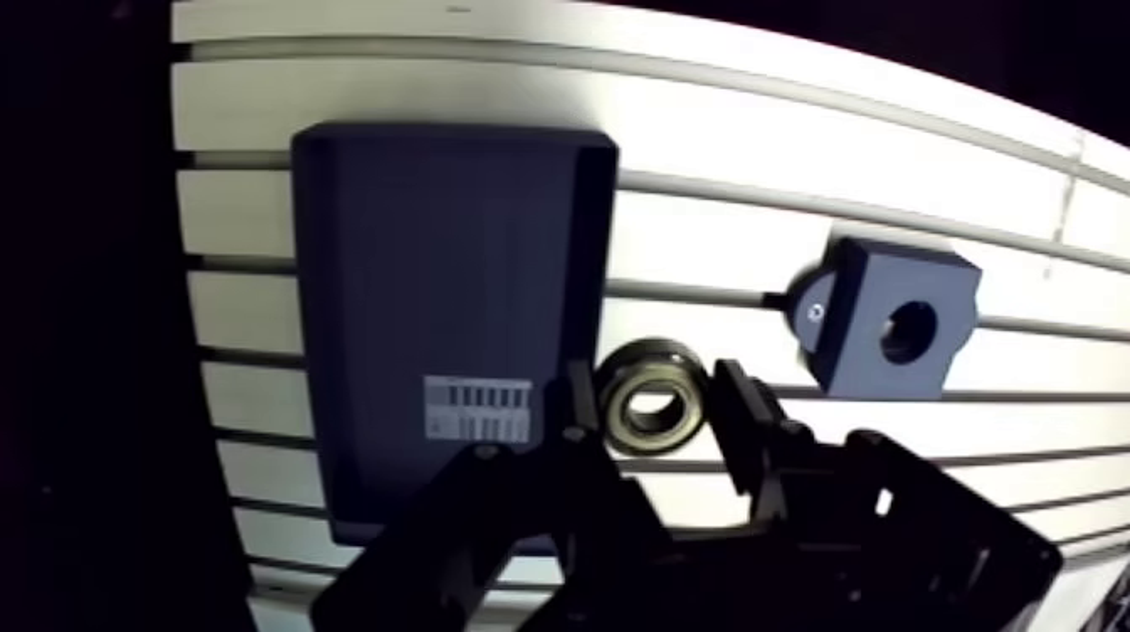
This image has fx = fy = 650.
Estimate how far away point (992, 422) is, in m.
0.34
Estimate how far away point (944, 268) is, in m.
0.26
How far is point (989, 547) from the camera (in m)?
0.09
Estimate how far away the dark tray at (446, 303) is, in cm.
27.9
